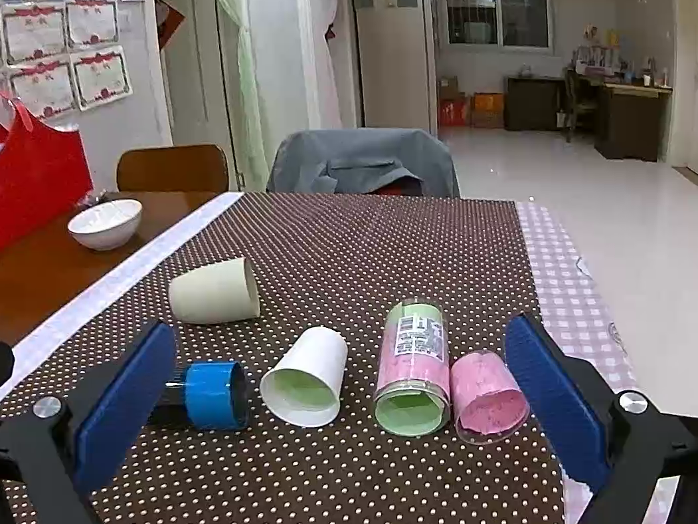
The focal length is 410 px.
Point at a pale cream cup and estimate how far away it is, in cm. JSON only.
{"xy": [216, 292], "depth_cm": 47.7}
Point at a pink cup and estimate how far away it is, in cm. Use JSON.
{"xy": [487, 395], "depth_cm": 29.0}
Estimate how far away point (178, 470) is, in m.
0.29
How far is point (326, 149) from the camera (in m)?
1.15
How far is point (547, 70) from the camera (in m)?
4.54
